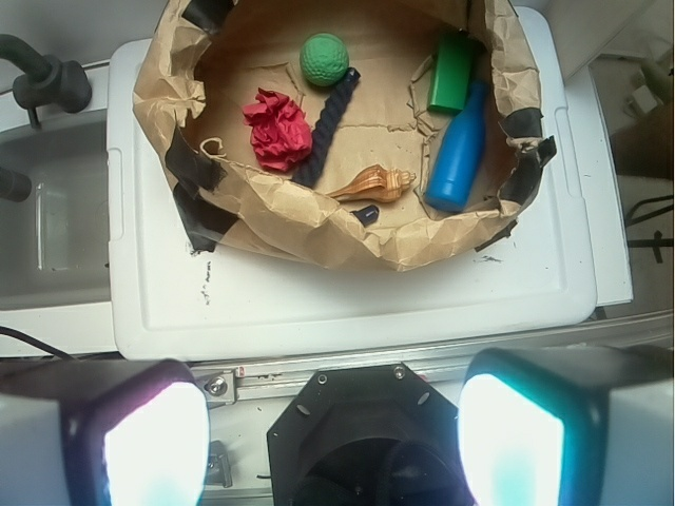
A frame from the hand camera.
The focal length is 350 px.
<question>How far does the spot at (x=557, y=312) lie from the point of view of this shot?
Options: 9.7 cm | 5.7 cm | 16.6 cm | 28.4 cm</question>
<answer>28.4 cm</answer>
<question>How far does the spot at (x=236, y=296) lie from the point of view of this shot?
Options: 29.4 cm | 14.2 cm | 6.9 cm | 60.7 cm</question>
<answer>29.4 cm</answer>
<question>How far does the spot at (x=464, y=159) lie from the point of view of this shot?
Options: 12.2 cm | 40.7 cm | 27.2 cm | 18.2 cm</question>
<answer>27.2 cm</answer>
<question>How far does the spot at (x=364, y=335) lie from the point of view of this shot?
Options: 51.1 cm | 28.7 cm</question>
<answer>28.7 cm</answer>
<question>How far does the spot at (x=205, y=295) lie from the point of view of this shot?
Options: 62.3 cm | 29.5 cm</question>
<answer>29.5 cm</answer>
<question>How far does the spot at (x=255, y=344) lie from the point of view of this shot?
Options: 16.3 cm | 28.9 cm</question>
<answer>28.9 cm</answer>
